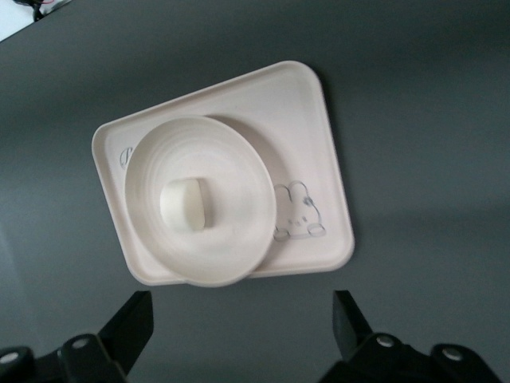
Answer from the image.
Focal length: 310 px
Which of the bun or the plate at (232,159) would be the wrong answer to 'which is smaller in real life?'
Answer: the plate
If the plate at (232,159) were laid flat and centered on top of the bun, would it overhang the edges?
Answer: yes
